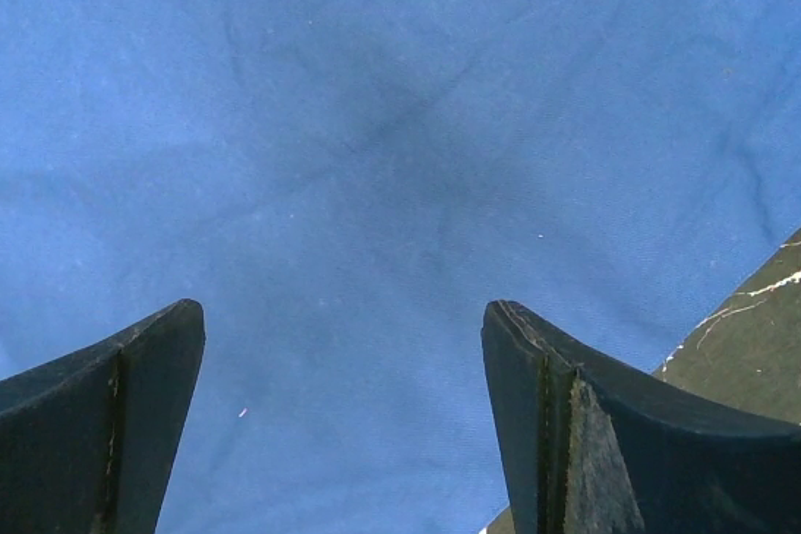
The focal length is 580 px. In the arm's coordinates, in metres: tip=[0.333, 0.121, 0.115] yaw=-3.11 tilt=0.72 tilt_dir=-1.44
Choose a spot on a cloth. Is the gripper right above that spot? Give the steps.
Cloth: at (337, 116)
Where the gripper would land: (365, 249)
Offset right in the image ≈ -0.011 m
Offset up in the image ≈ 0.053 m
Image right, in the arm's axes = (cos(yaw), sin(yaw)) = (cos(-3.11), sin(-3.11)) = (-1.000, -0.032)
Image up, in the arm's axes = (-sin(yaw), cos(yaw)) = (0.032, -1.000)
Move = offset right * image right + offset up * image up = -0.011 * (-1.000, -0.032) + 0.053 * (0.032, -1.000) = (0.013, -0.053) m
Goal = tip + move = (0.333, 0.121) + (0.013, -0.053) = (0.346, 0.068) m
Length of the move = sqrt(0.013^2 + (-0.053)^2) = 0.055 m
Lined up (within 0.02 m)? 0.055 >= 0.02, so no
